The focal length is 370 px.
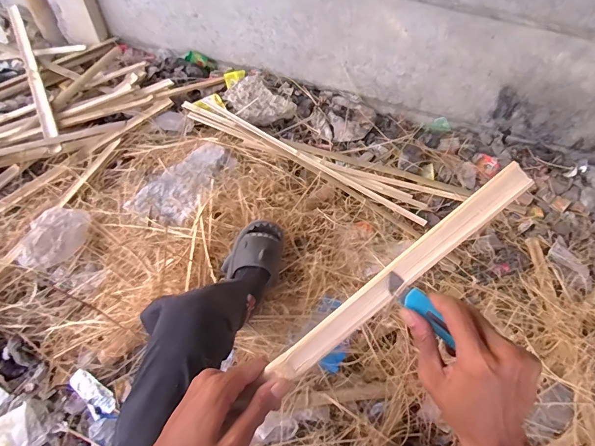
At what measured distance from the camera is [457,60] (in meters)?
1.230

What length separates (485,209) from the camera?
0.330m

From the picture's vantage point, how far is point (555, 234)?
118.6 cm

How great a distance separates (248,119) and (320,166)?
325 mm

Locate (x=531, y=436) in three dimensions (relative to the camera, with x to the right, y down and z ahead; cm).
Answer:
(54.7, 49.8, 83.9)

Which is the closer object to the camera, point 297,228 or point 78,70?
point 297,228

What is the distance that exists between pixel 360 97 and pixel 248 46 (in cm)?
46.2

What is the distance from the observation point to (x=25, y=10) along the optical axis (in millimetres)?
1474

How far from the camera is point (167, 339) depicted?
0.492 metres

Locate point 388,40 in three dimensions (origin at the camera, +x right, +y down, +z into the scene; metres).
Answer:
(0.307, -0.612, 1.247)

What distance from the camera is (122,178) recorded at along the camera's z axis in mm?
1188

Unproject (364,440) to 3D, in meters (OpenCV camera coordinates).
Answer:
(0.153, 0.492, 0.831)

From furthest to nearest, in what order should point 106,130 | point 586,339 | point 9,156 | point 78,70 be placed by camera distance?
point 78,70
point 106,130
point 9,156
point 586,339

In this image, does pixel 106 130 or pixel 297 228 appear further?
pixel 106 130

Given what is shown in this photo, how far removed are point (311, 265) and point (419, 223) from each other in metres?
0.397

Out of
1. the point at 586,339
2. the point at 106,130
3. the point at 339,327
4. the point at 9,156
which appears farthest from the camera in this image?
the point at 106,130

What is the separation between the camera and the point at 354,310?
0.348 metres

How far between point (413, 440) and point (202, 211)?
2.525 feet

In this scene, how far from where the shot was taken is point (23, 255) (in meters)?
1.007

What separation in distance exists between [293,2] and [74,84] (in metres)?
0.816

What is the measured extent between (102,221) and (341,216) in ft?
2.246

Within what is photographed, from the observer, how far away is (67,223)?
102.4 cm
